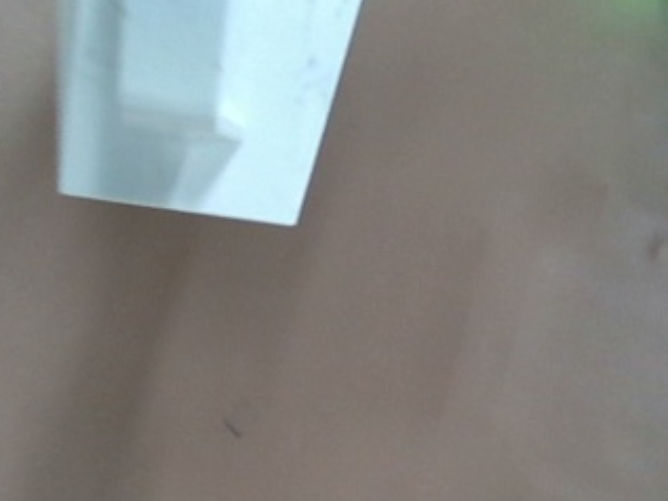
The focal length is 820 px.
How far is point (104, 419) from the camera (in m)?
0.576
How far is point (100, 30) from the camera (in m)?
0.257
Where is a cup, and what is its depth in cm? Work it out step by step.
Position in the image: (220, 19)
Opposite edges: (57, 31), (352, 31)
Size in pixels = 352 − 57 = 295 px
Actual size ≈ 9.5 cm
Depth = focal length × actual size / size in pixels = 820 × 9.5 / 295 = 26.4 cm
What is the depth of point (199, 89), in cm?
26.9
